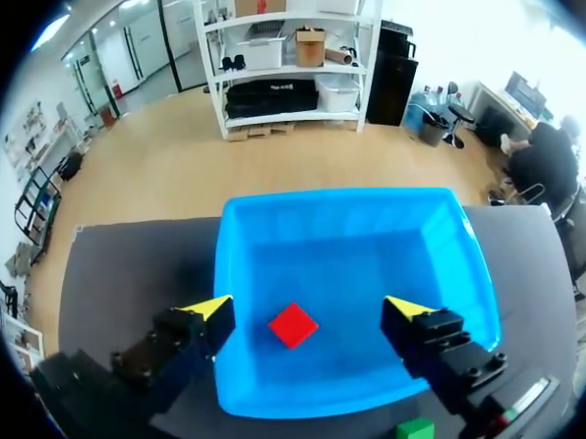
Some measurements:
point [226, 89] → the red cube at pixel [293, 325] length: 177 cm
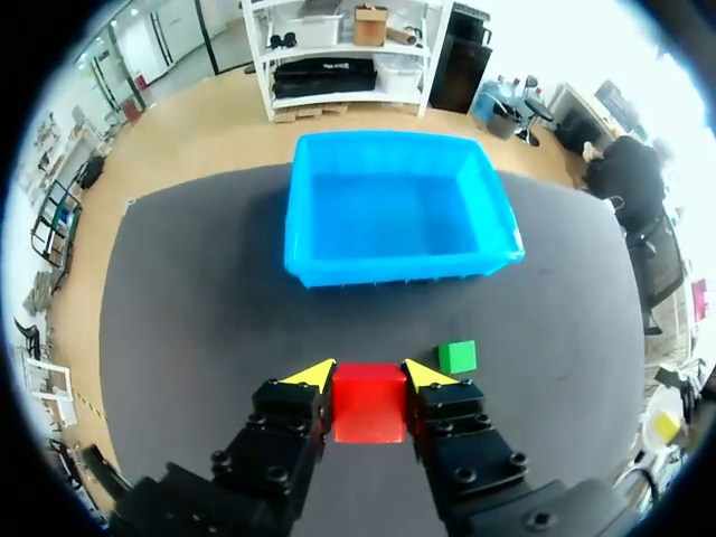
the red cube at pixel [369, 403] → point [317, 74] length: 177 cm
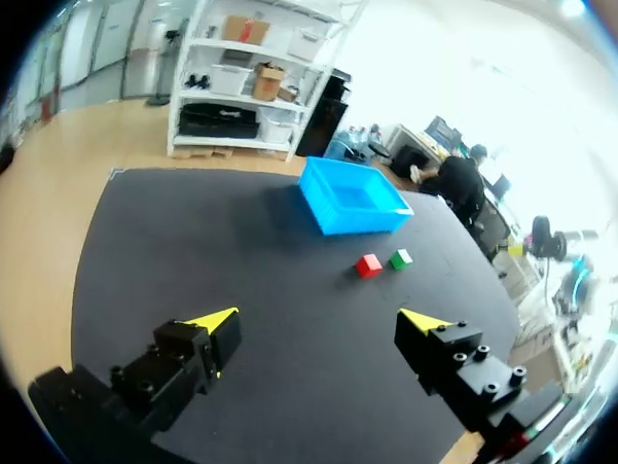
point [264, 128] → the red cube at pixel [369, 265] length: 173 cm
